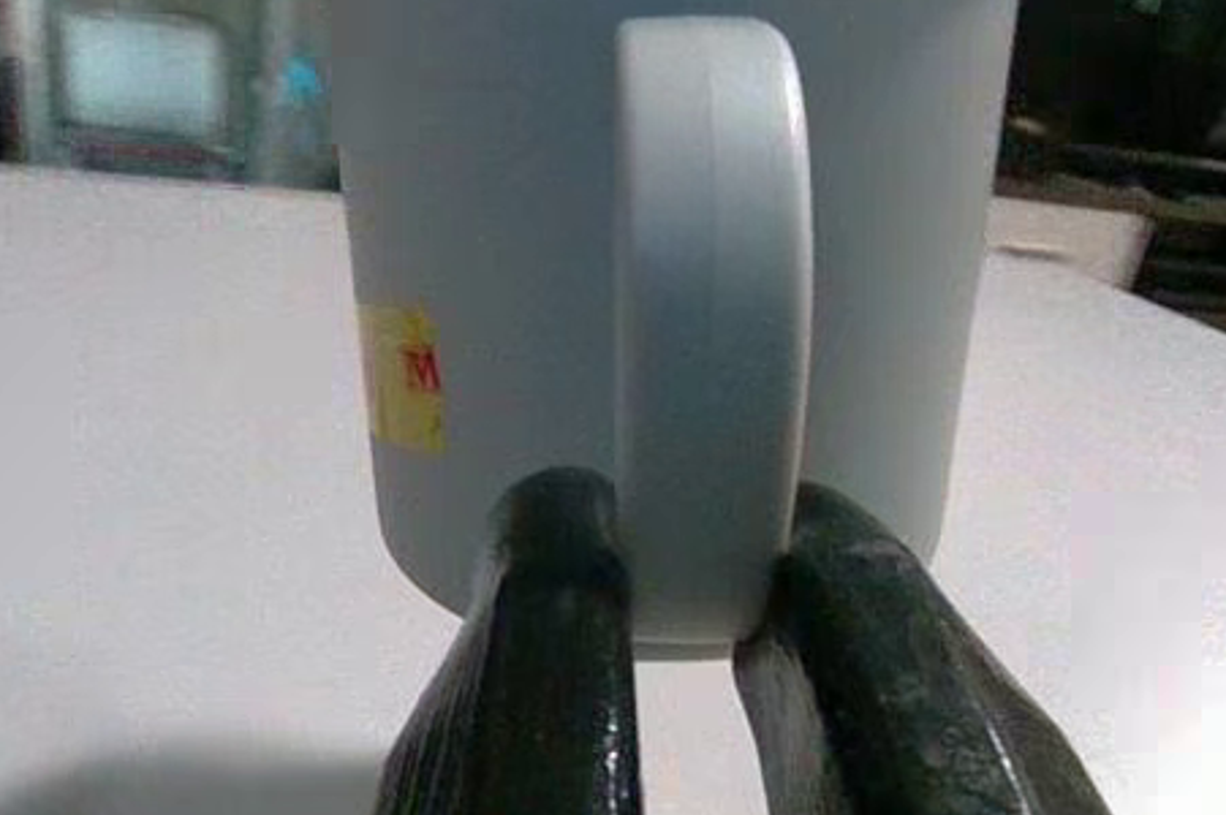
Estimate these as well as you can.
Based on the photo, the length of the mug handle at <708, 313> is estimated at 0.049 metres.
From the lens, the mug handle at <708, 313> is about 0.078 metres away.
Measured across, the mug handle at <708, 313> comes to 0.014 metres.
